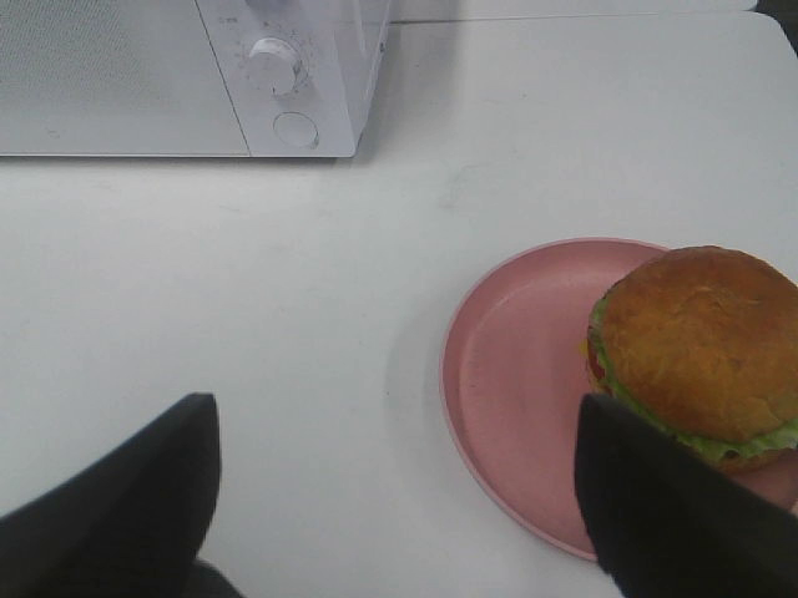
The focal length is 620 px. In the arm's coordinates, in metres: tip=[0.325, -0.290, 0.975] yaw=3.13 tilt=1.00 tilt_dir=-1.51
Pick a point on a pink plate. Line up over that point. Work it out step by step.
Pink plate: pixel (505, 375)
Where the gripper would land: below the picture
Offset right in the picture ≈ 0.049 m
Offset up in the picture ≈ 0.136 m
Picture right, in the arm's axes = (cos(yaw), sin(yaw)) = (cos(3.13), sin(3.13)) = (-1.000, 0.012)
Picture up, in the arm's axes = (-sin(yaw), cos(yaw)) = (-0.012, -1.000)
Move = offset right · picture right + offset up · picture up = 0.049 · (-1.000, 0.012) + 0.136 · (-0.012, -1.000) = (-0.051, -0.135) m
New position = tip + move = (0.325, -0.290) + (-0.051, -0.135) = (0.274, -0.425) m
Length of the move = √((-0.051)² + (-0.135)²) = 0.144 m
Already lined up (within 0.02 m)? 0.144 ≥ 0.02, so no
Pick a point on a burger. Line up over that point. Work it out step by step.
Burger: pixel (697, 348)
Where the gripper would land: below the picture
Offset right in the picture ≈ 0.124 m
Offset up in the picture ≈ 0.093 m
Picture right, in the arm's axes = (cos(yaw), sin(yaw)) = (cos(3.13), sin(3.13)) = (-1.000, 0.012)
Picture up, in the arm's axes = (-sin(yaw), cos(yaw)) = (-0.012, -1.000)
Move = offset right · picture right + offset up · picture up = 0.124 · (-1.000, 0.012) + 0.093 · (-0.012, -1.000) = (-0.125, -0.092) m
New position = tip + move = (0.325, -0.290) + (-0.125, -0.092) = (0.200, -0.382) m
Length of the move = √((-0.125)² + (-0.092)²) = 0.155 m
Already lined up (within 0.02 m)? 0.155 ≥ 0.02, so no
